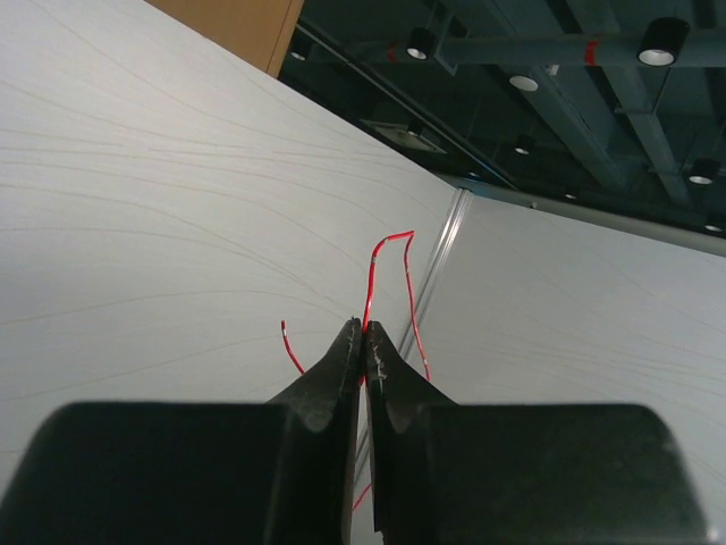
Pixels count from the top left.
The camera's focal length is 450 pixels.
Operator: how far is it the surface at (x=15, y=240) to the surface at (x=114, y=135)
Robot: 6.7 inches
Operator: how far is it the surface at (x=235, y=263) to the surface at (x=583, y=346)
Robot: 25.7 inches
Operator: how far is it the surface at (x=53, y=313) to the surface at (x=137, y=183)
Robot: 7.9 inches
